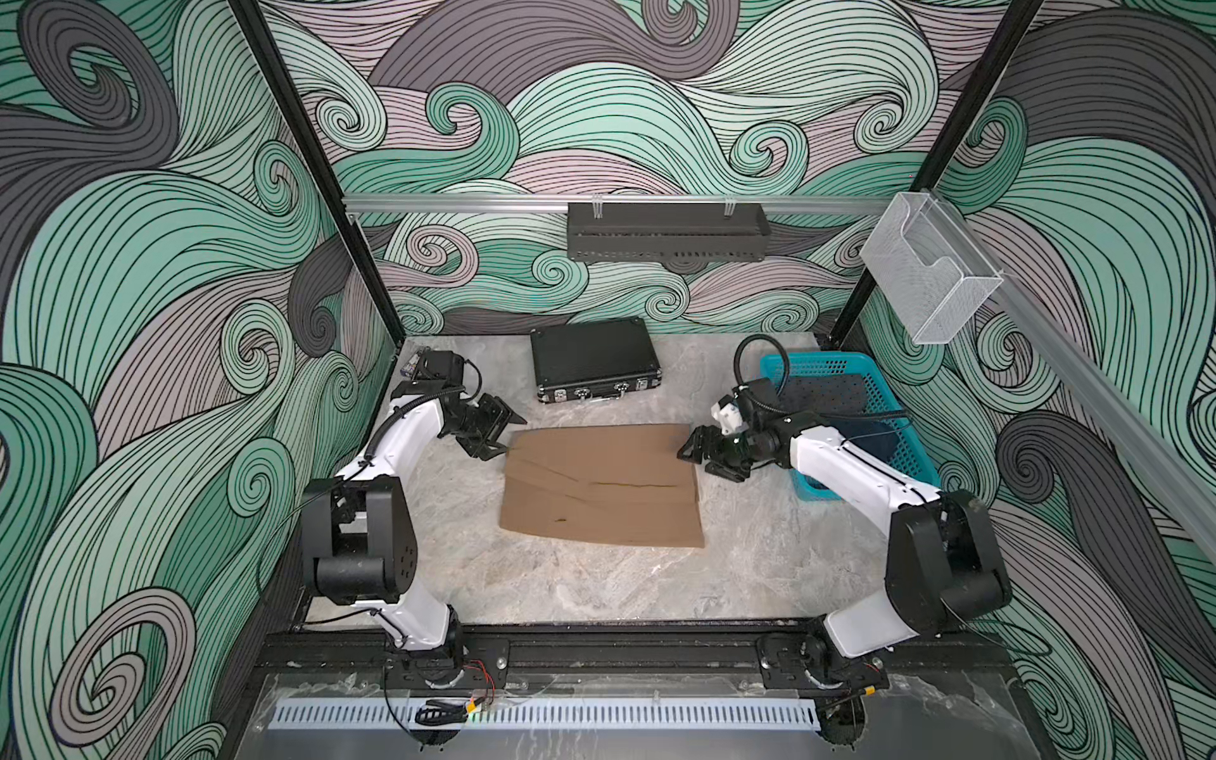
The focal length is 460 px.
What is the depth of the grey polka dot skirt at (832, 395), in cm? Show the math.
Endpoints: (798, 395), (867, 395)
Real span ≈ 14.9 cm
Span in pixels = 867 - 798 = 69 px
Depth = focal length * real span / span in pixels = 460 * 14.9 / 69 = 99.3 cm
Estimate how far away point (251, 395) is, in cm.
76.0
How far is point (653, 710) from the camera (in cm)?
71.4
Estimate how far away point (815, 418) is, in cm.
65.2
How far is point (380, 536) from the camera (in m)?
0.457
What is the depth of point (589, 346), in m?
1.169
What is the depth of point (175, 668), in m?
0.616
